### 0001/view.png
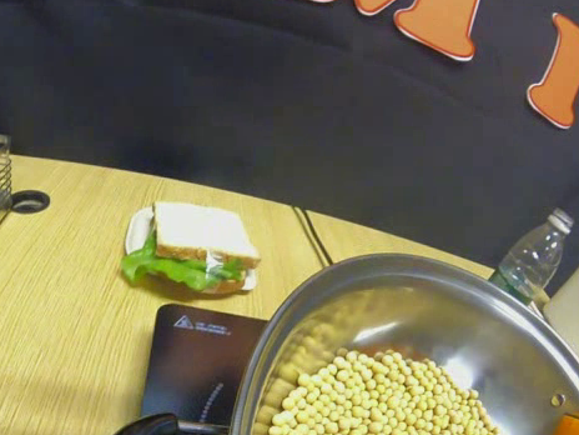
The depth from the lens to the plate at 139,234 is 42 centimeters.
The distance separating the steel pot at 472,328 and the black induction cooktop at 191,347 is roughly 19 centimeters.
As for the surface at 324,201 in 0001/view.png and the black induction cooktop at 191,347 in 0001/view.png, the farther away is the surface at 324,201 in 0001/view.png.
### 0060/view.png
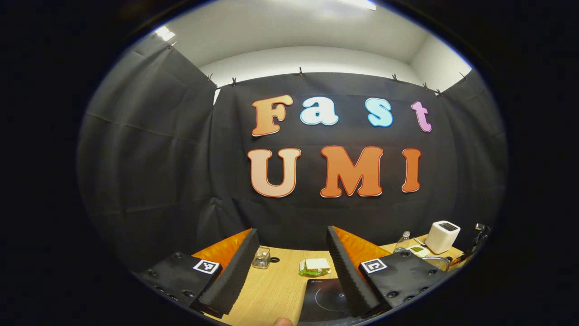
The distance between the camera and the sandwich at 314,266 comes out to 47 centimeters.
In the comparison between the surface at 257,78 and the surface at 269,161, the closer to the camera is the surface at 269,161.
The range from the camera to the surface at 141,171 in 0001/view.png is 62 centimeters.
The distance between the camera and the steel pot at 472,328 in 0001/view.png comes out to 23 centimeters.
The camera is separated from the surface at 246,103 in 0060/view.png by 97 centimeters.
